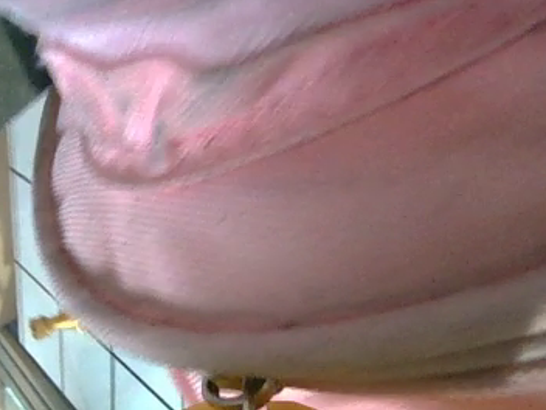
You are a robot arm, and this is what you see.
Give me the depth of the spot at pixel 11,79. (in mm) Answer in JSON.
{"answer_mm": 137}
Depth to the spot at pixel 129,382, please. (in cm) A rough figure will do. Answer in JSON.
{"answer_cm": 47}
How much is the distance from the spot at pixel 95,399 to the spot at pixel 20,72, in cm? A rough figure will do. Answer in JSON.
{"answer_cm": 45}
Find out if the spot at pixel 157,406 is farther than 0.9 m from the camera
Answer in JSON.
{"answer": false}
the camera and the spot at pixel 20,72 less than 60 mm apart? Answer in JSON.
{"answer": false}
